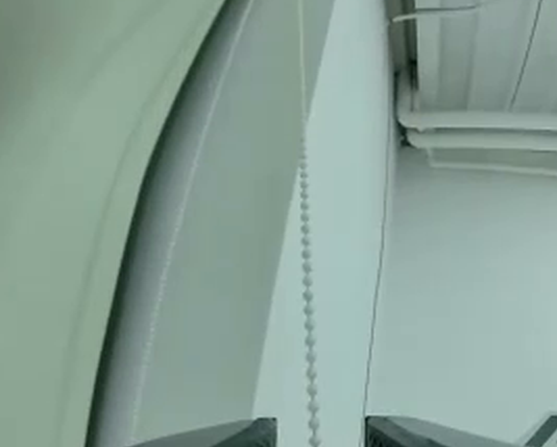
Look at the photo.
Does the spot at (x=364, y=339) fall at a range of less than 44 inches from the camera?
yes
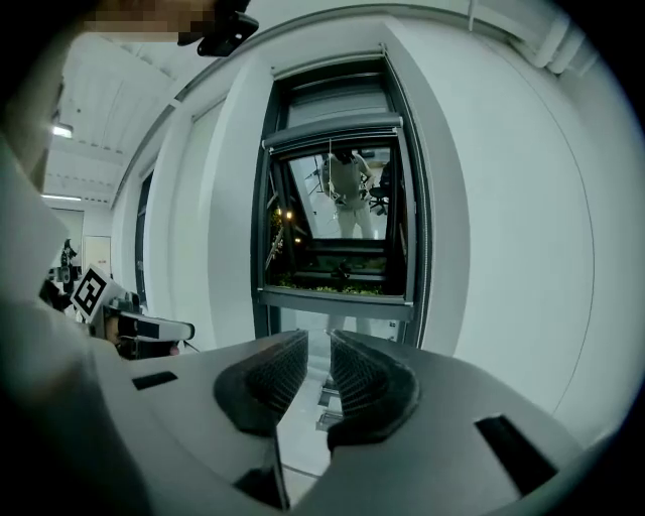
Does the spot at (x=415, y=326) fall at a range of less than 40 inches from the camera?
yes
